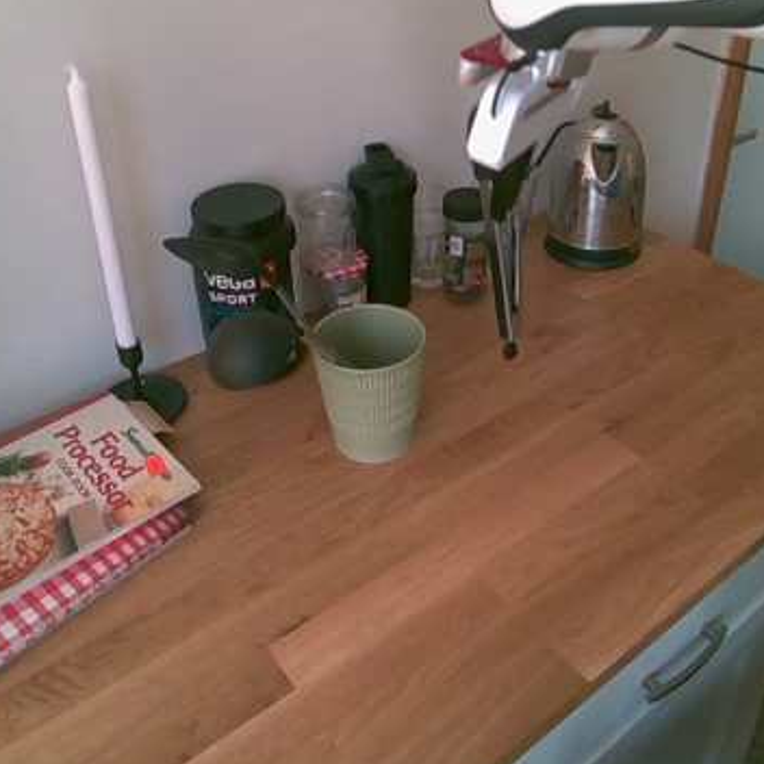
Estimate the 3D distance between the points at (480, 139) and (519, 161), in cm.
9.3
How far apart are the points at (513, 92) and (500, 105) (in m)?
0.016
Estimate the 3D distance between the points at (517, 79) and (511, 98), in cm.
2.4
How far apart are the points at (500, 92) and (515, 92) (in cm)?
1.8
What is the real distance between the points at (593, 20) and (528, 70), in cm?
18.5
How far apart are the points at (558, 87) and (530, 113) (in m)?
0.036
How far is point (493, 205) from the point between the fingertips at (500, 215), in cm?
1.9
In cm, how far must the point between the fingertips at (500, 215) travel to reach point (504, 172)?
6.1
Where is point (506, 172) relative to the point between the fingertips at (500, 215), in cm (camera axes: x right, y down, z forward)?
0.1, -4.1, -4.6
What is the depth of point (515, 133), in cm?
77.7
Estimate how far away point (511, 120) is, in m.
0.754
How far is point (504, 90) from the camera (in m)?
0.746
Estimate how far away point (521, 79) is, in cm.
77.2
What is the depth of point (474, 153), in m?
0.781
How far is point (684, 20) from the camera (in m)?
0.541
